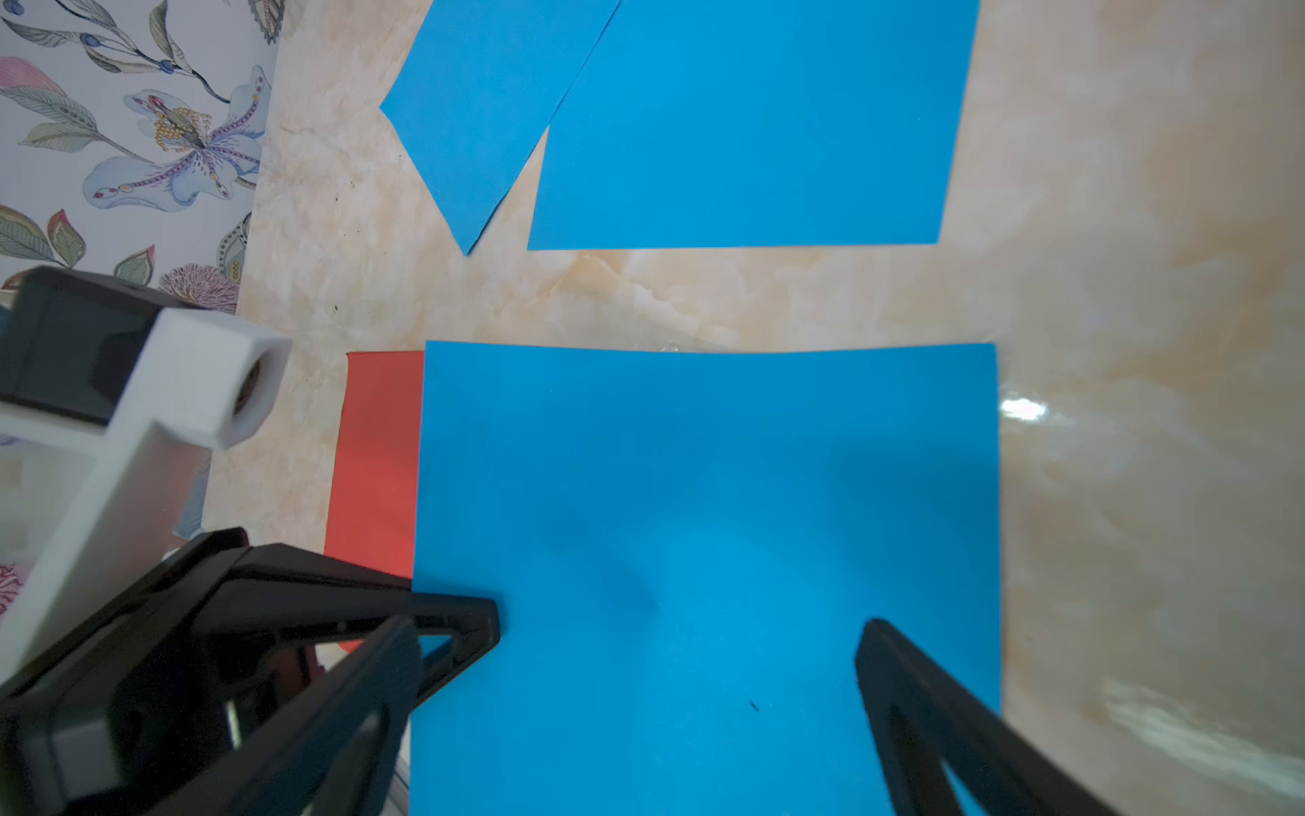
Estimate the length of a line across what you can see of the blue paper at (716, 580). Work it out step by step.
Actual span ≈ 17.3 cm
Edge pixels: (414, 579), (998, 582)
Span in pixels = √((998 - 414)² + (582 - 579)²) = 584 px
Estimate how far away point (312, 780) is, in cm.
6.8
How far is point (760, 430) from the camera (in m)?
0.160
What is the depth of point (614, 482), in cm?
16.7
